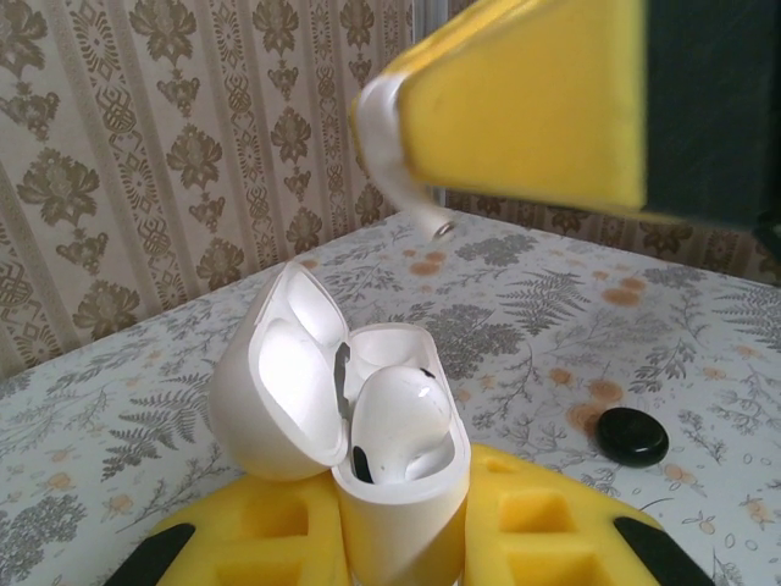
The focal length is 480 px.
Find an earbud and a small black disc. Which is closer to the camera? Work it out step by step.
Earbud: pixel (403, 414), depth ≈ 6.8 cm
Small black disc: pixel (630, 436), depth ≈ 33.7 cm
Comparison: 6.8 < 33.7
Answer: earbud
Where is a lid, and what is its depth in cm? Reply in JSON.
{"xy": [275, 418], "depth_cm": 5.9}
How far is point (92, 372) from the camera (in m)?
0.454
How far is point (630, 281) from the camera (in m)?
0.577
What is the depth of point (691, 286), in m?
0.562
